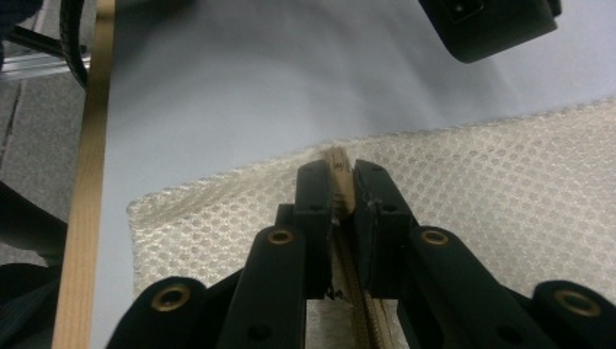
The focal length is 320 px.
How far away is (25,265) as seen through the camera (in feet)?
0.872

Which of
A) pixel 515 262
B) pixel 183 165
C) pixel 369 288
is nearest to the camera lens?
pixel 369 288

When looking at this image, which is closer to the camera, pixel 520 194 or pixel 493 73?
pixel 520 194

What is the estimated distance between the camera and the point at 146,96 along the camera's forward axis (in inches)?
5.71

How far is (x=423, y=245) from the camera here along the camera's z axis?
0.064 metres

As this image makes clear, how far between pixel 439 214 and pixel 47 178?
0.993 metres

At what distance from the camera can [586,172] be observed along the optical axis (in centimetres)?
11.4

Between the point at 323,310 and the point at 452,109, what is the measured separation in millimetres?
98

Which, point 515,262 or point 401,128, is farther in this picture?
point 401,128

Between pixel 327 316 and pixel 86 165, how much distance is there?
0.446 feet

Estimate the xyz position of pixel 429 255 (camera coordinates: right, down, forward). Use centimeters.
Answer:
(2.4, 1.6, 6.1)

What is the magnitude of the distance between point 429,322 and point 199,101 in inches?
4.93

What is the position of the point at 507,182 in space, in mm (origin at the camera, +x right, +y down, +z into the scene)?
(73, 3, 114)

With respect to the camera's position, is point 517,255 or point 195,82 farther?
point 195,82

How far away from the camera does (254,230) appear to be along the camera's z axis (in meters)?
0.110

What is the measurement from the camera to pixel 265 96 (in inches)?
5.57

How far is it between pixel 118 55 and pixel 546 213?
0.653 ft

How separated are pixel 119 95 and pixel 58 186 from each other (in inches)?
33.14

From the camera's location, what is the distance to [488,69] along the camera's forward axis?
14.1 cm

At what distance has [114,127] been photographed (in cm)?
13.8

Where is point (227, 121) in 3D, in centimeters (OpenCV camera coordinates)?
(-3.5, -2.3, 13.7)

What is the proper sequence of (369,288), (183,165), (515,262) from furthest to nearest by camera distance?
(183,165), (515,262), (369,288)

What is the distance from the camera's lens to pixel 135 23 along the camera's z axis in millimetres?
167
